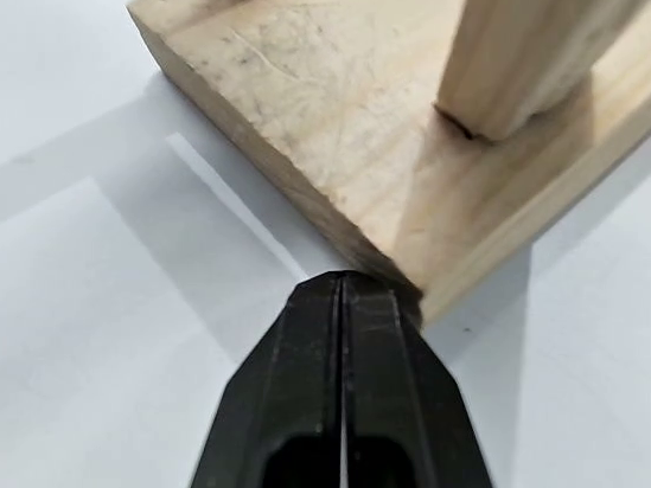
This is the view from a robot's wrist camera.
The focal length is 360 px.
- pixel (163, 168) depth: 13.4 cm.
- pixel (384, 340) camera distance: 6.5 cm.
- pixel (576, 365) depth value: 9.3 cm.
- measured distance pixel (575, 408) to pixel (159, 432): 10.7 cm.
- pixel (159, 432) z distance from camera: 9.2 cm.
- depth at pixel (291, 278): 10.9 cm.
